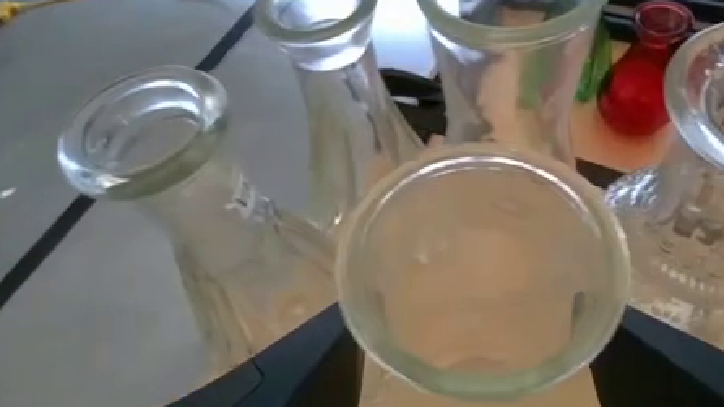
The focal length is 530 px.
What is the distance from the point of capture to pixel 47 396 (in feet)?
4.255

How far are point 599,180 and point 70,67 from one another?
2061mm

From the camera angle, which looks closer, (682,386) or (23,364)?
(682,386)

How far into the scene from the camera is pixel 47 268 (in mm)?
1513

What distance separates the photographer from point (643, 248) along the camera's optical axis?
0.139 meters

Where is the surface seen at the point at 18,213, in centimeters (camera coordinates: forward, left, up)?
(164.5, 99.0, -3.1)

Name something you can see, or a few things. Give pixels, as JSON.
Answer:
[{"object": "clear vase", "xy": [487, 271]}]

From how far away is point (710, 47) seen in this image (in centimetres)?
10.8

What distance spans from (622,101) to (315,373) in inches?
16.63

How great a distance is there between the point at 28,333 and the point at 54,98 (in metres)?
0.880

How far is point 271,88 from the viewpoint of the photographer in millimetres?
1774

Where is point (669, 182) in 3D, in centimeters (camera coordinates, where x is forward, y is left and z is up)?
(12.5, -7.8, 0.5)

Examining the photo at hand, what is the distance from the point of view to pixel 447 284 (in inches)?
4.01

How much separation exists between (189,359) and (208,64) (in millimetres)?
1045

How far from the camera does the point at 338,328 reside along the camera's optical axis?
3.43 inches

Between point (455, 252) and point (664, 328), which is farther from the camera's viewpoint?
point (455, 252)

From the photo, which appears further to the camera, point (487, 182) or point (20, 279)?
point (20, 279)

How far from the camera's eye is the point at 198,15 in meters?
2.061
